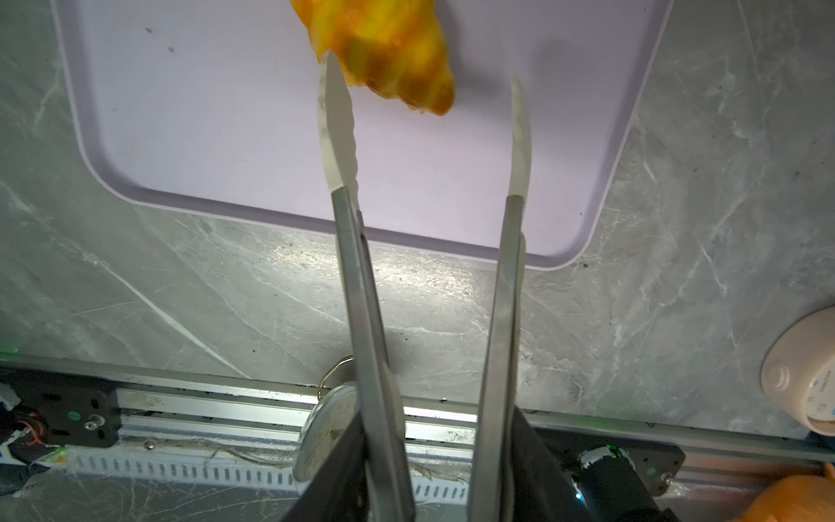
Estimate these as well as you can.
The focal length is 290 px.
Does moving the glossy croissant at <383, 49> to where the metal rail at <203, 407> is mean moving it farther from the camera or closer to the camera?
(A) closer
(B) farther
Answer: B
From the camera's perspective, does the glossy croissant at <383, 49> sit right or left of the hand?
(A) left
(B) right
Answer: A
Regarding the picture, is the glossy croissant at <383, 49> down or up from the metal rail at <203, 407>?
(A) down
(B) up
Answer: B
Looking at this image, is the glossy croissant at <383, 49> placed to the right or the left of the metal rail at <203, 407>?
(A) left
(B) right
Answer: B
